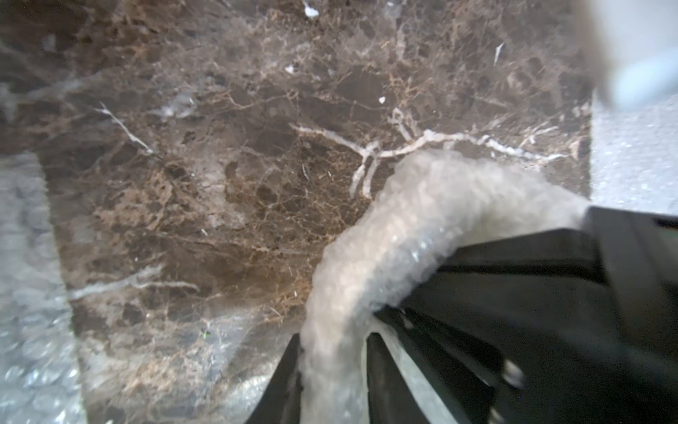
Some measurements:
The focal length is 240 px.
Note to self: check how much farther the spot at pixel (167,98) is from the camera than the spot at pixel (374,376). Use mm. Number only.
34

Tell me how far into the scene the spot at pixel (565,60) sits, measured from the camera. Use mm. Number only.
191

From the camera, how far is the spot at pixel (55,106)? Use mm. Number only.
95

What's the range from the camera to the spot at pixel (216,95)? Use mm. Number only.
113

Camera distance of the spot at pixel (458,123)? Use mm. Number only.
161

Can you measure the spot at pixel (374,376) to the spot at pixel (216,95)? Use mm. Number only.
127

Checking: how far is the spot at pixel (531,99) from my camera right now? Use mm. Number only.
181

